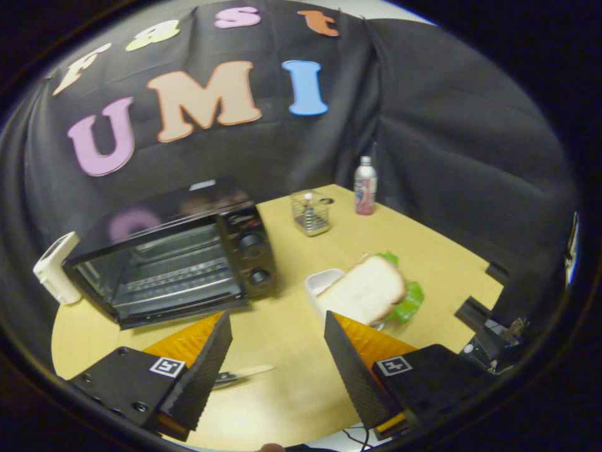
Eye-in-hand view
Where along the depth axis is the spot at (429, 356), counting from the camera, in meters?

0.060 m

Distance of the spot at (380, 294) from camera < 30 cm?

yes

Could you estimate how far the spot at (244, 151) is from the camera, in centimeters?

66.6 cm

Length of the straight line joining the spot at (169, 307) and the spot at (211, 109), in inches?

26.3 in

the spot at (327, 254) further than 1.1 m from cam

no

